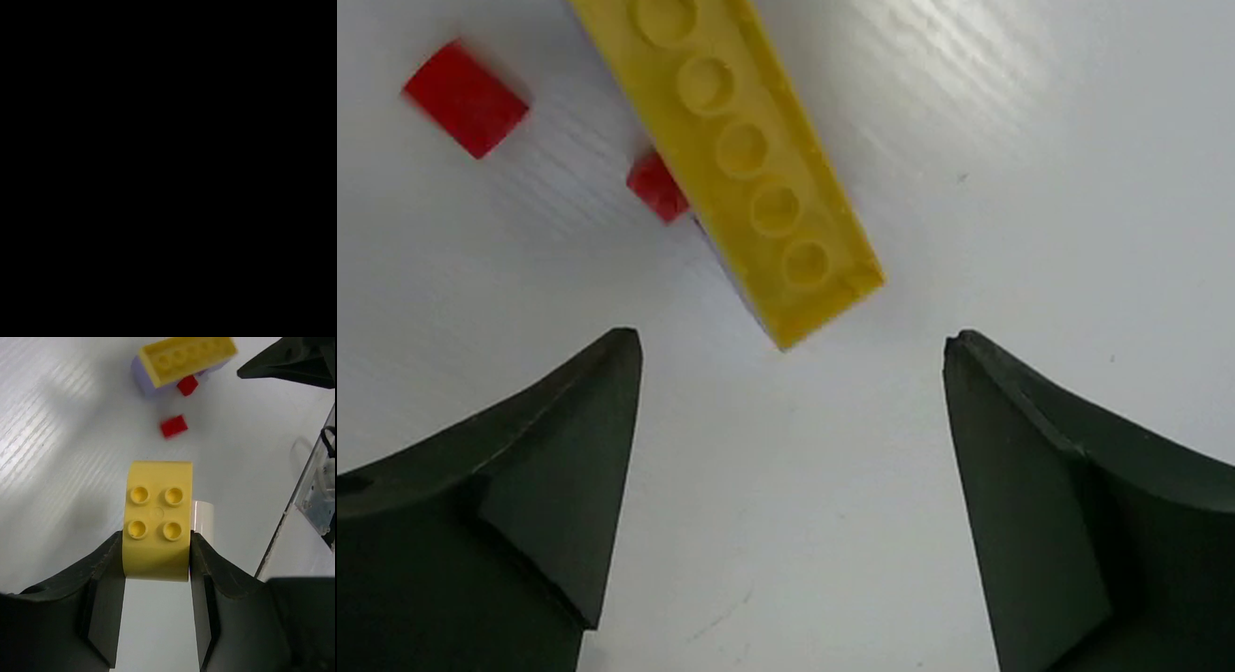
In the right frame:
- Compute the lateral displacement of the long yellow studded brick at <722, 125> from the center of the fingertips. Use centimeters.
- 1.4 cm to the left
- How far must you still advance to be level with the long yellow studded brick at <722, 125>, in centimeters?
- about 3.9 cm
